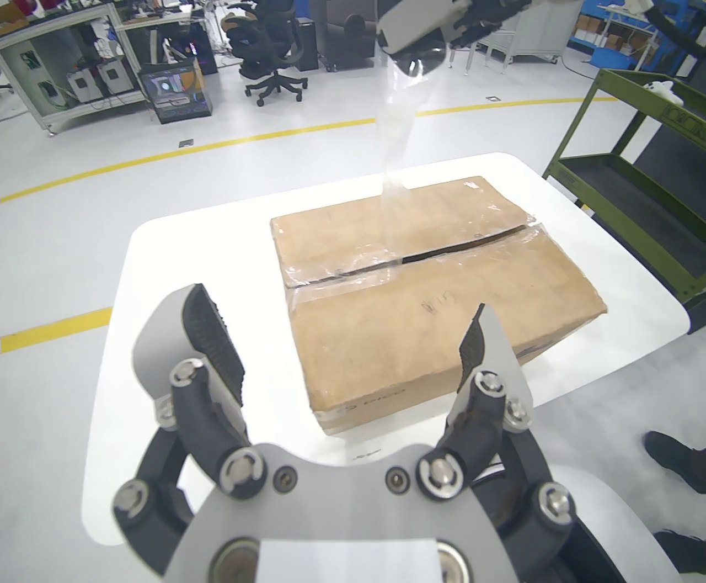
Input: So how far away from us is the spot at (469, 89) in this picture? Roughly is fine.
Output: It's roughly 106 in from the lens.
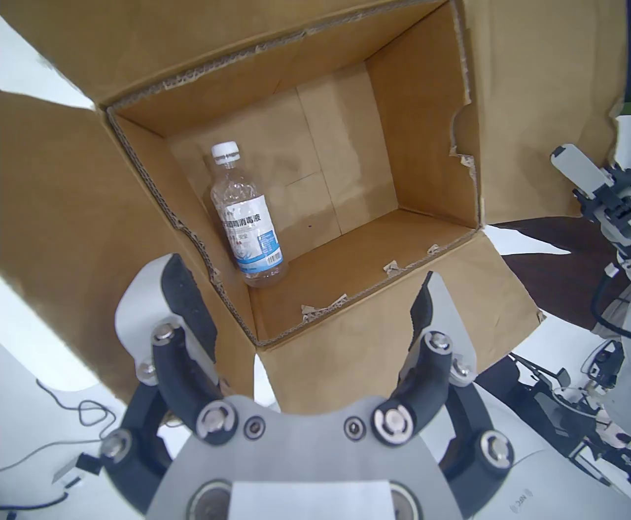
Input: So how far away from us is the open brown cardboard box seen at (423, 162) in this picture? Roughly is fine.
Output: It's roughly 12 in from the lens.
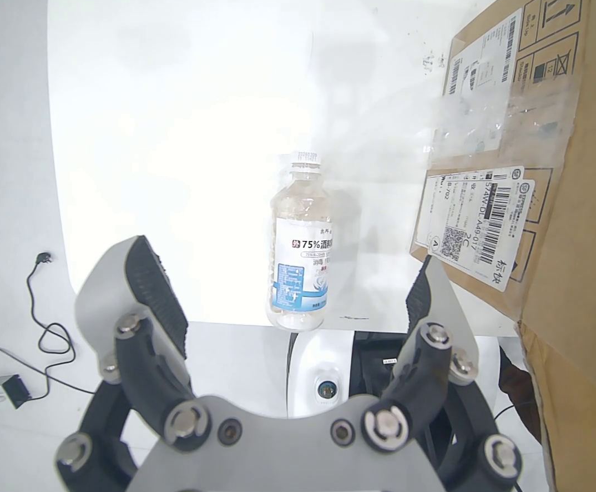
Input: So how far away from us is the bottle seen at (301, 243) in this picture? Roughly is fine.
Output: It's roughly 10 in from the lens.
